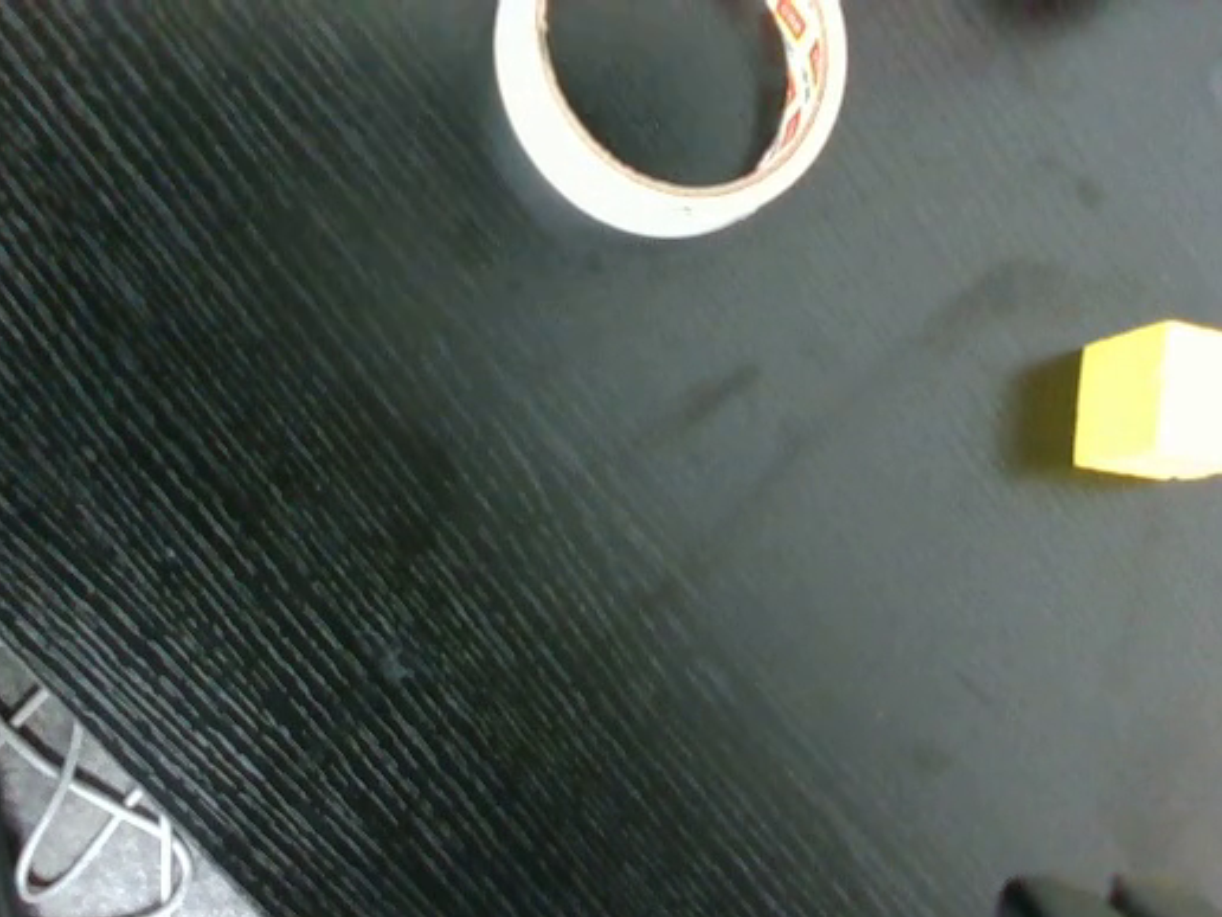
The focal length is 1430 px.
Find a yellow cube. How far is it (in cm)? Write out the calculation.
Position in the image: (1175, 399)
Edge pixels: (1166, 479), (1178, 320)
Span in pixels = √((1178 − 1166)² + (479 − 320)²) = 159 px
True span ≈ 4.8 cm
Depth = focal length × true span / span in pixels = 1430 × 4.8 / 159 = 43.2 cm
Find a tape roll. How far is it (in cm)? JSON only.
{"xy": [669, 107], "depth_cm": 40.4}
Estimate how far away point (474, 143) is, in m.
0.381
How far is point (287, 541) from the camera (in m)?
0.361
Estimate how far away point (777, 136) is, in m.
0.409
